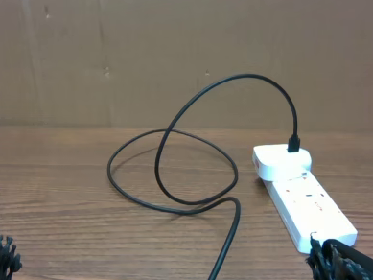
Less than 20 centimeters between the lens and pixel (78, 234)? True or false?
false

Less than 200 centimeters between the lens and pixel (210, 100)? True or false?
true

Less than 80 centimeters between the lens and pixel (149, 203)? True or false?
true

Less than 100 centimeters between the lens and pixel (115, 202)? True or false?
true

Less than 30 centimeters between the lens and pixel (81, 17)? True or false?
false

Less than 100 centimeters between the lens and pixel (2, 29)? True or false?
true

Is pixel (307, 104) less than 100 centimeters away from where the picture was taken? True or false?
true

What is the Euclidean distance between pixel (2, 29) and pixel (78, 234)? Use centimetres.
44.1 centimeters

